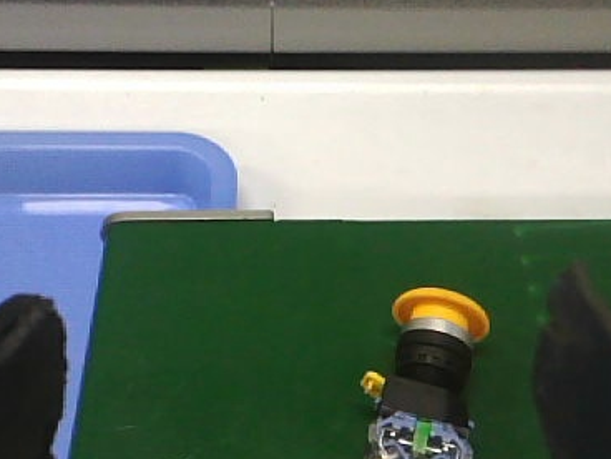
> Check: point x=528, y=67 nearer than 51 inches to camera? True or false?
true
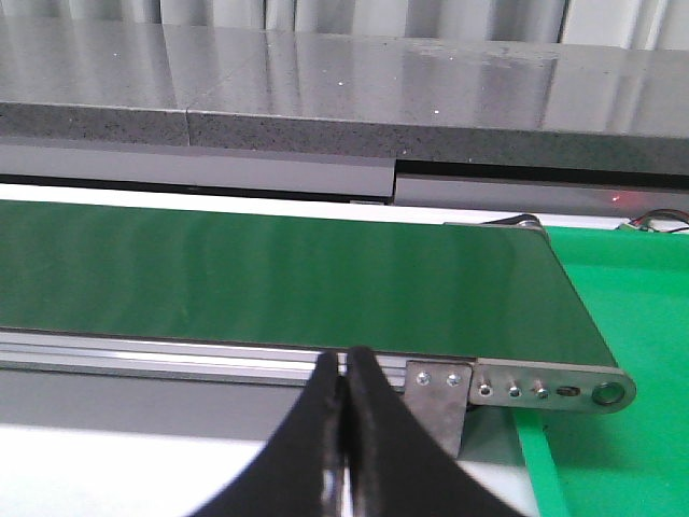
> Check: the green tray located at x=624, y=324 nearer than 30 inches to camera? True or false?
true
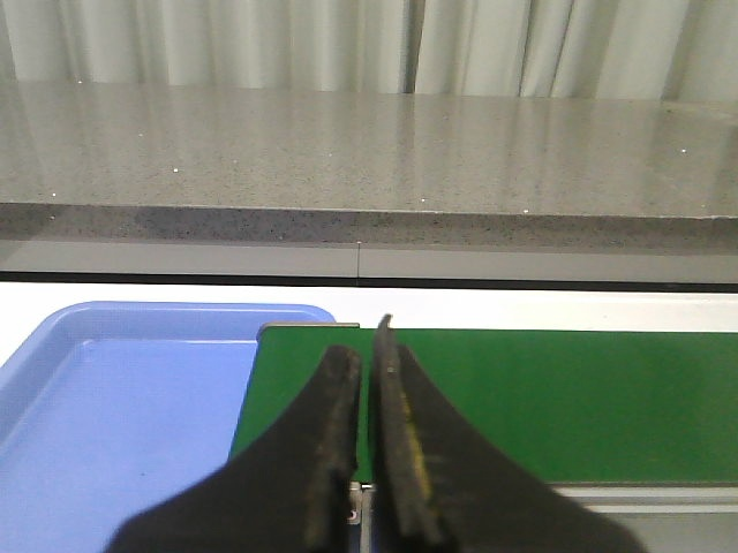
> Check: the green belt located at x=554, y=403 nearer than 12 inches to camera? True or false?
false
